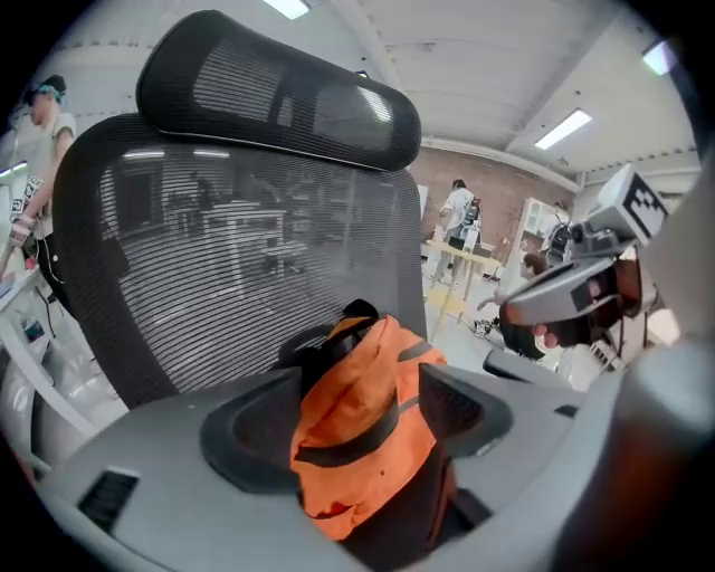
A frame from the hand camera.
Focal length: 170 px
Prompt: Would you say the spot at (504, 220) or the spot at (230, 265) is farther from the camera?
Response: The spot at (504, 220).

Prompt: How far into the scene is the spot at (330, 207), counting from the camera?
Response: Roughly 8.9 inches.

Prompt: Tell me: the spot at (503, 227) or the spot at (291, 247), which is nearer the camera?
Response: The spot at (291, 247).

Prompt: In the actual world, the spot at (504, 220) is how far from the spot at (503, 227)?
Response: Roughly 5.9 inches.

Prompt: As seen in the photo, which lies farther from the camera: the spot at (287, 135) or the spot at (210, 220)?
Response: The spot at (287, 135).

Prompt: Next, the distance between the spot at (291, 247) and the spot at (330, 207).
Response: Roughly 3.2 inches.

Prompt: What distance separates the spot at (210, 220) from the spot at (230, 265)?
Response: Roughly 1.9 inches.

